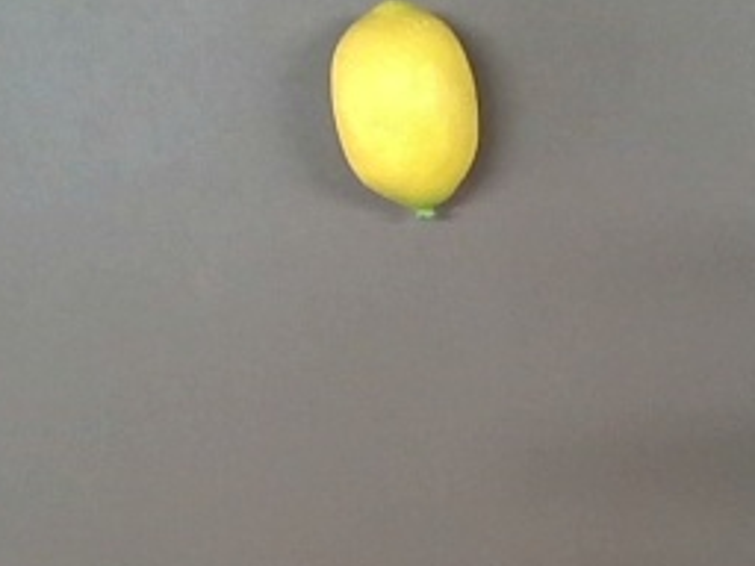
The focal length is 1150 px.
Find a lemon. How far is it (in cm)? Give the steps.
Location: (402, 66)
Endpoints: (404, 1), (404, 204)
Size in pixels = 204 - 1 = 203 px
Physical size ≈ 8.5 cm
Distance = focal length × physical size / size in pixels = 1150 × 8.5 / 203 = 48.2 cm
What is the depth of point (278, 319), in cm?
55.5
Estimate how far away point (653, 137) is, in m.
0.535
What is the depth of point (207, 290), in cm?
55.2
